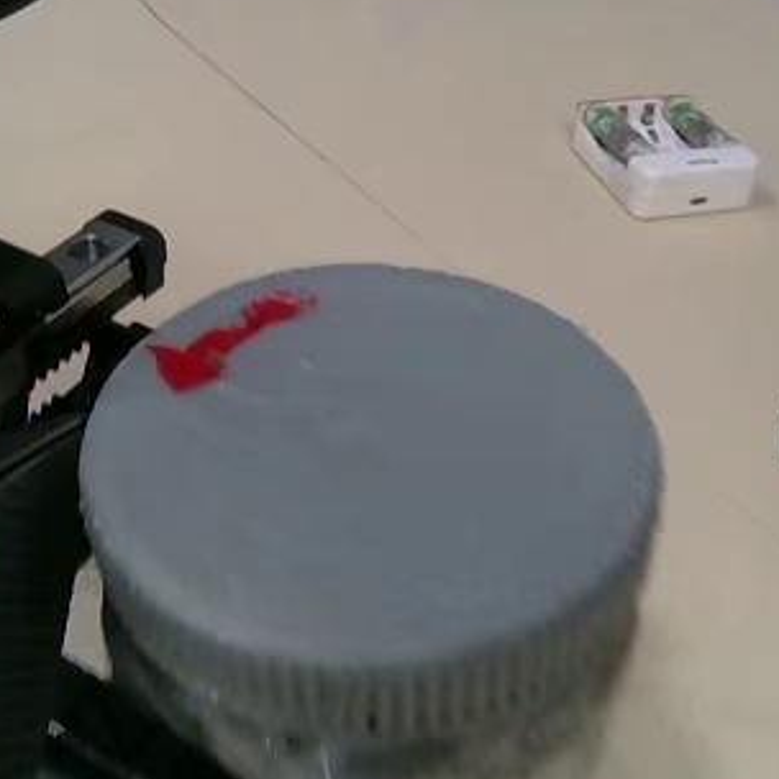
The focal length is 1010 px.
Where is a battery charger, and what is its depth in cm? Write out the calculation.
Location: (662, 155)
Opposite edges: (583, 163), (749, 148)
Span in the image = √((749 − 583)² + (163 − 148)²) = 167 px
Real span ≈ 7.6 cm
Distance = focal length × real span / span in the image = 1010 × 7.6 / 167 = 46.0 cm
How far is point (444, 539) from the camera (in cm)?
7.4
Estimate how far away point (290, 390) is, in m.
0.085
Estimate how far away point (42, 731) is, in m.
0.077
